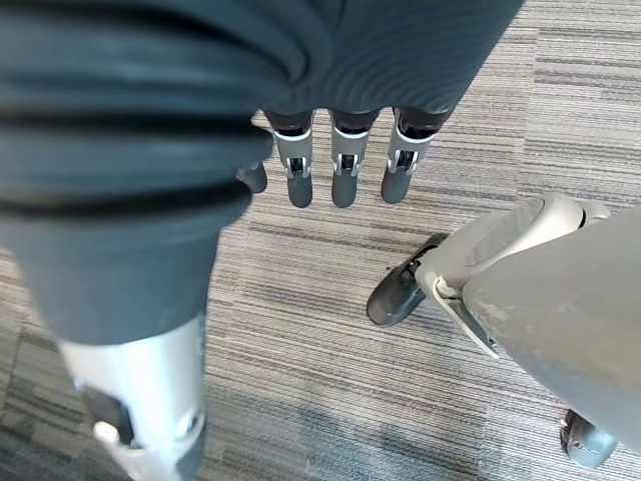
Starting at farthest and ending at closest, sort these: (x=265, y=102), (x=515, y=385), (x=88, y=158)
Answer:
1. (x=515, y=385)
2. (x=265, y=102)
3. (x=88, y=158)

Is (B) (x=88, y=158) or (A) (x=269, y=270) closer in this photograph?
(B) (x=88, y=158)

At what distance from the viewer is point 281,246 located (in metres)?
0.559

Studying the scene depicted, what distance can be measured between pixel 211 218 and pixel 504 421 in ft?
1.926

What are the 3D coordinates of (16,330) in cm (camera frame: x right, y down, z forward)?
(-62.2, 16.4, 62.7)

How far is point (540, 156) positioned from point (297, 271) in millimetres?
452

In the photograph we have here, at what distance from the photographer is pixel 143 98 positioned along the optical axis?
0.150 ft

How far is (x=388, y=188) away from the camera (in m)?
0.175

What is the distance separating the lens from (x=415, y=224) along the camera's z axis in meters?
0.521

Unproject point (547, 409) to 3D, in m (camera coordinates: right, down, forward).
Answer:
(0.364, 0.244, 0.465)

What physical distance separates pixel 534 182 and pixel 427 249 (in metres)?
0.208

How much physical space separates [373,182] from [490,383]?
0.381m

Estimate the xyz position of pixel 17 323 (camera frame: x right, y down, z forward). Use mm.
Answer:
(-621, 150, 629)

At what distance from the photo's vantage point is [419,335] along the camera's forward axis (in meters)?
0.505

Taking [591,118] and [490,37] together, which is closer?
[490,37]

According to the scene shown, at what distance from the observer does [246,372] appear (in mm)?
536

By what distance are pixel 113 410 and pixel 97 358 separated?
1.3cm

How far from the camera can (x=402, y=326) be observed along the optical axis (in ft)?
1.681

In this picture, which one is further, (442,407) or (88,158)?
(442,407)

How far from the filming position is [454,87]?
0.085 m

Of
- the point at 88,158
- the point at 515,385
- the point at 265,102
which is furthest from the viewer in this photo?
the point at 515,385

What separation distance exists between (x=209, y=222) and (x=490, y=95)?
25.11 inches

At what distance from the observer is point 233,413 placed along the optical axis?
0.529m
